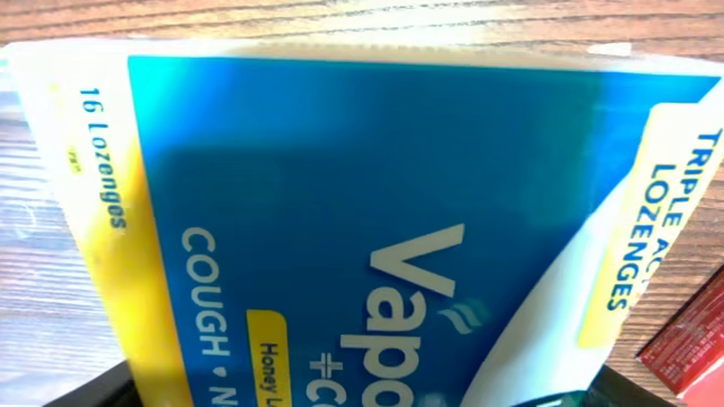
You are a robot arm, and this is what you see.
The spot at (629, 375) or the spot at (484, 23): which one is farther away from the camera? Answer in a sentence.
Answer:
The spot at (629, 375) is further.
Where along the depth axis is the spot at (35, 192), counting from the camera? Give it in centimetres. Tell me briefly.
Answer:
19.9 centimeters from the camera.
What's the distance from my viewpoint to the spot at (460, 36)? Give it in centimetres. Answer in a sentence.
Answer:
It's 17.6 centimeters away.
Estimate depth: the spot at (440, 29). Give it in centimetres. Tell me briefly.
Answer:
Estimated at 17.6 centimeters.
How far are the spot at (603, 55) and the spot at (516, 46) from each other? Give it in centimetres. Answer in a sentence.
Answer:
I get 4.2 centimeters.
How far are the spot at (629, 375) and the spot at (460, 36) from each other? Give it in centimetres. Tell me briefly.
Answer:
~20.4 centimeters
